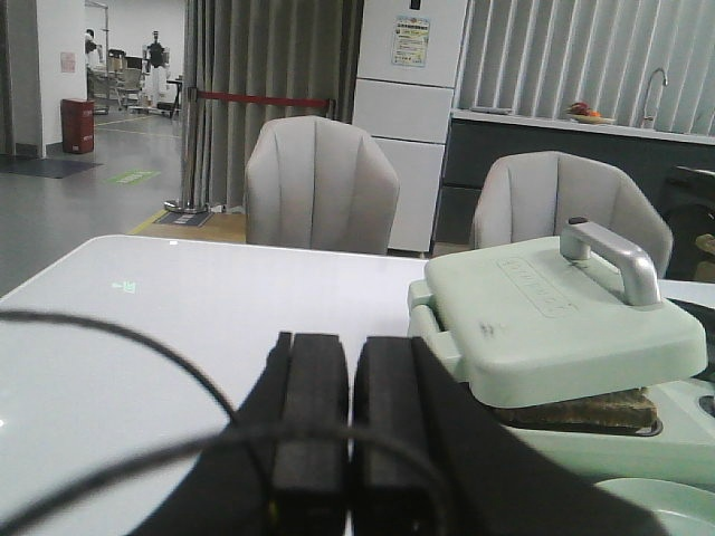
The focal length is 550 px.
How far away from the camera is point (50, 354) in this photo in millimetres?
521

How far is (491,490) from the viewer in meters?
0.07

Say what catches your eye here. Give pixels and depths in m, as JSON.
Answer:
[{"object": "white table", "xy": [140, 385], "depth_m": 0.488}, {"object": "pale green breakfast maker", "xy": [559, 357], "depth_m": 0.373}]

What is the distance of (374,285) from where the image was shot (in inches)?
31.10

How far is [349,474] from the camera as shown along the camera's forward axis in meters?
0.08

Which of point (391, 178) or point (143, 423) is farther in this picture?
point (391, 178)

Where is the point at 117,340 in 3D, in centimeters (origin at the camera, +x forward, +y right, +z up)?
(56.3, -24.6, -9.9)

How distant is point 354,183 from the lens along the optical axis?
1.76m

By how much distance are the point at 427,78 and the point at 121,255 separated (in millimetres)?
2661

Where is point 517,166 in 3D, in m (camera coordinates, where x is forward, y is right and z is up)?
(1.406, 0.408, 0.195)

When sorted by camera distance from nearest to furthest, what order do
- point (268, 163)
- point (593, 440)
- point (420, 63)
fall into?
point (593, 440)
point (268, 163)
point (420, 63)

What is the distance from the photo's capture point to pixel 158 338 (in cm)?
56.5

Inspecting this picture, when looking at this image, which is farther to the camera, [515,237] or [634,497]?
[515,237]

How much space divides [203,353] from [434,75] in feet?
9.45

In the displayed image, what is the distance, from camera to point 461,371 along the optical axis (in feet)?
1.33

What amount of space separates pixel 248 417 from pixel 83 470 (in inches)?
14.34

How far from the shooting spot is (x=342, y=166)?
5.774 feet

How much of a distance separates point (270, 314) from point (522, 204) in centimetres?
92.5
